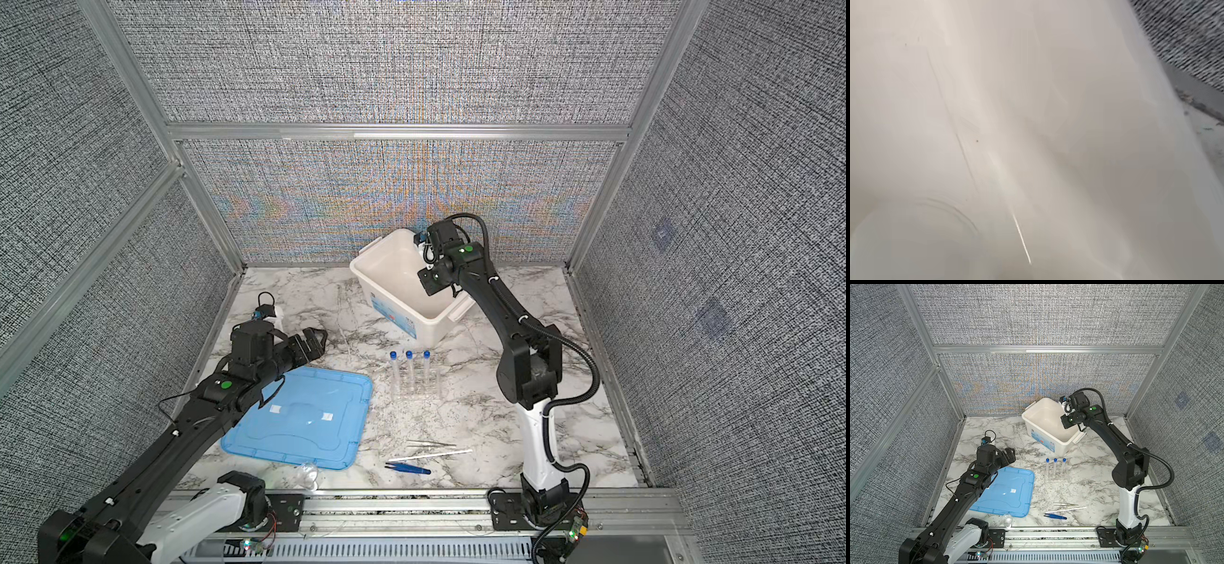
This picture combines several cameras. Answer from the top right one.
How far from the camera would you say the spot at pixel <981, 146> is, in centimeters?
It's 31.6 centimeters away.

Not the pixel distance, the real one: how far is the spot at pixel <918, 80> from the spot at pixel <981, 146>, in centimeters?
roughly 7.6 centimeters

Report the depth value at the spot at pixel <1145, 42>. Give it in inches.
It's about 7.1 inches away.

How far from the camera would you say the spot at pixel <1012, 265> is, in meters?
Estimated at 0.308 meters.

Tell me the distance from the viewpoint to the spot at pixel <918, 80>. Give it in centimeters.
The spot at pixel <918, 80> sits about 30.6 centimeters away.

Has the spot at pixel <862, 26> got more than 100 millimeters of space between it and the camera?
Yes.

